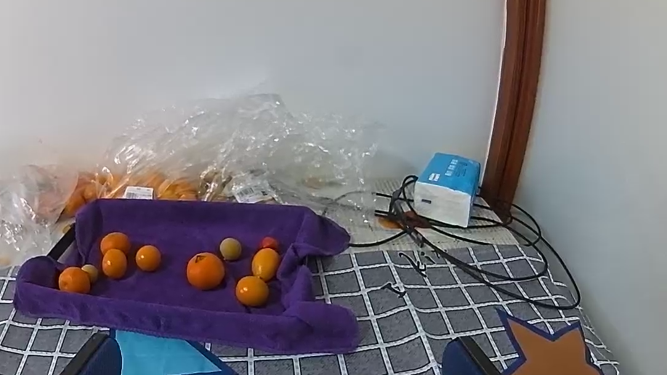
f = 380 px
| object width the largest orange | 0.044 m. |
